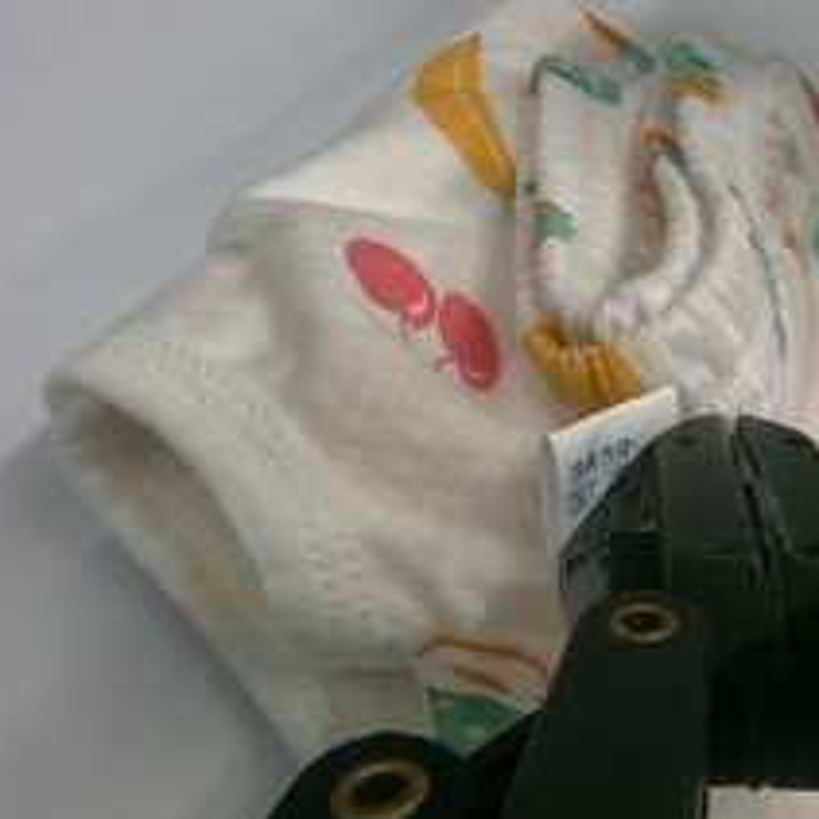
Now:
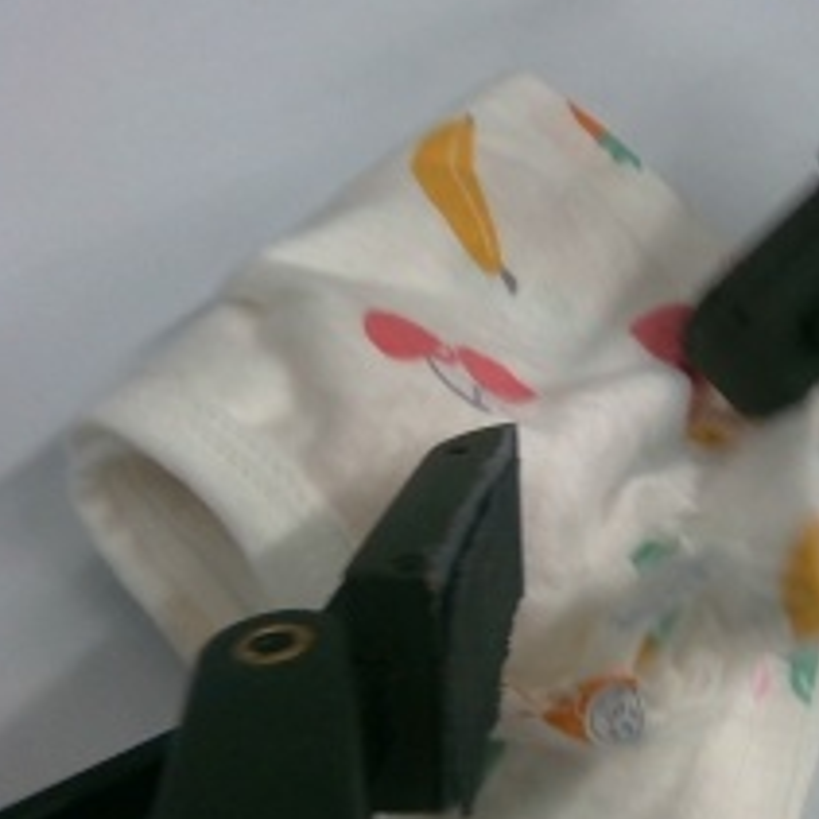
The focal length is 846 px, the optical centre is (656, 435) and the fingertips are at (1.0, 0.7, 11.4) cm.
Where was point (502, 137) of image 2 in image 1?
[511, 53]
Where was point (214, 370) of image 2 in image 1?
[188, 310]
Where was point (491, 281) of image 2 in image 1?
[503, 203]
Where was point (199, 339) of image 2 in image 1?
[177, 283]
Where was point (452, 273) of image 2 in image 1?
[458, 197]
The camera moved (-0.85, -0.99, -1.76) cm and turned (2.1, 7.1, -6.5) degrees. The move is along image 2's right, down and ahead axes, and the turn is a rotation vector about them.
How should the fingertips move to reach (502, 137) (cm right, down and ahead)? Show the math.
Match in image 1: (511, 53)
Lens distortion: small
With the camera's turn undone = (511, 53) rotated by (-2.1, -7.1, 6.5) degrees = (447, 60)
Parallax in y = 60 - 137 = -77 px
Pixels from centre = 60 - 435 = -375 px
Depth = (focal length * move down - pixels from centre * move ahead) / parallax = (846 * (-0.99) - (-375) * (-1.76)) / (-77) = (-837.54 - 660) / (-77) = -1497.54 / (-77) = 19.4 cm
Right of the camera = (x - centre x) * depth / focal length = (502 - 656) * 19.4 / 846 = -3.5 cm
Down from the camera = (y - centre y) * depth / focal length = (137 - 435) * 19.4 / 846 = -6.8 cm
From the fingertips = (right, down, depth) - fingertips = (-3.5, -6.8, 19.4) - (1.0, 0.7, 11.4) = (-4.5, -7.5, 8.0) cm
Between the fingers? no
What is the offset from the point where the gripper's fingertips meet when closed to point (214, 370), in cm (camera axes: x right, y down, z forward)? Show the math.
Match in image 1: (188, 310)
Lens distortion: small
With the camera's turn undone = (188, 310) rotated by (-2.1, -7.1, 6.5) degrees = (61, 271)
Parallax in x = 61 - 214 = -153 px
Pixels from centre = 61 - 656 = -595 px
Depth = (focal length * move right - pixels from centre * move ahead) / parallax = (846 * (-0.85) - (-595) * (-1.76)) / (-153) = (-719.1 - 1047.2) / (-153) = -1766.3 / (-153) = 11.5 cm
Right of the camera = (x - centre x) * depth / focal length = (214 - 656) * 11.5 / 846 = -6.0 cm
Down from the camera = (y - centre y) * depth / focal length = (370 - 435) * 11.5 / 846 = -0.9 cm
From the fingertips = (right, down, depth) - fingertips = (-6.0, -0.9, 11.5) - (1.0, 0.7, 11.4) = (-7.0, -1.6, 0.1) cm
Between the fingers? no
